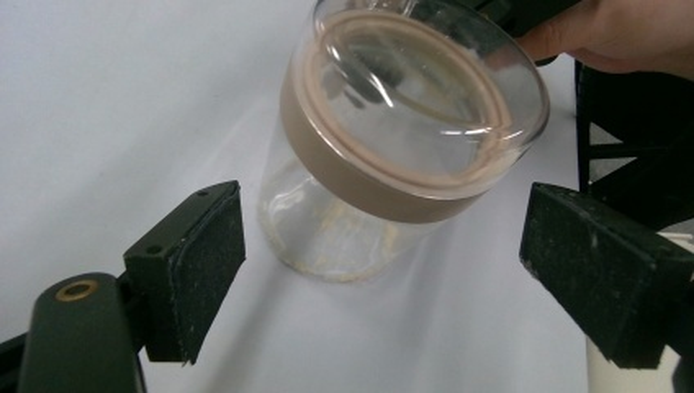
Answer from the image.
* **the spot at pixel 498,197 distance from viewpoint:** 24 cm
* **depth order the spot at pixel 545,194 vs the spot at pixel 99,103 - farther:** the spot at pixel 99,103
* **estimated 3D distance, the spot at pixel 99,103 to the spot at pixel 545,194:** 20 cm
